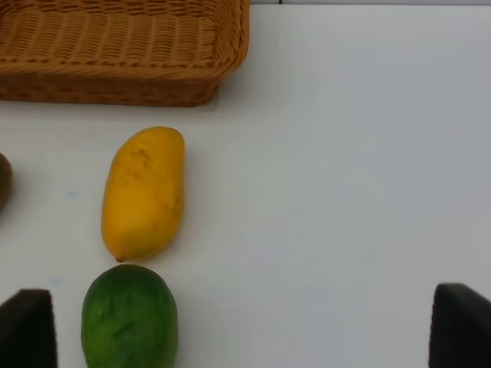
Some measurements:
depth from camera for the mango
That's 0.407 meters.
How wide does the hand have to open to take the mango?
Close to 0.058 meters.
